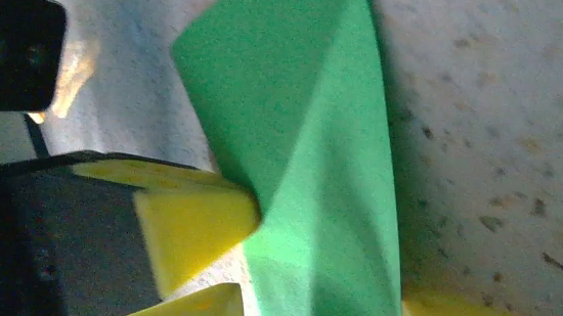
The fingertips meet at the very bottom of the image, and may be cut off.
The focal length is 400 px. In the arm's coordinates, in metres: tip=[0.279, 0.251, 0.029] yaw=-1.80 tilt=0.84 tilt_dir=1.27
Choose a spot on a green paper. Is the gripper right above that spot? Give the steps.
Green paper: at (279, 68)
Where the gripper would land: (368, 266)
Offset right in the image ≈ -0.033 m
Offset up in the image ≈ 0.048 m
Image right, in the arm's axes = (cos(yaw), sin(yaw)) = (cos(-1.80), sin(-1.80)) = (-0.227, -0.974)
Image up, in the arm's axes = (-sin(yaw), cos(yaw)) = (0.974, -0.227)
Move = offset right × image right + offset up × image up = -0.033 × (-0.227, -0.974) + 0.048 × (0.974, -0.227) = (0.054, 0.021) m
New position = tip + move = (0.279, 0.251) + (0.054, 0.021) = (0.333, 0.272) m
Length of the move = √(0.054² + 0.021²) = 0.058 m
Lined up (within 0.02 m)? 0.058 ≥ 0.02, so no
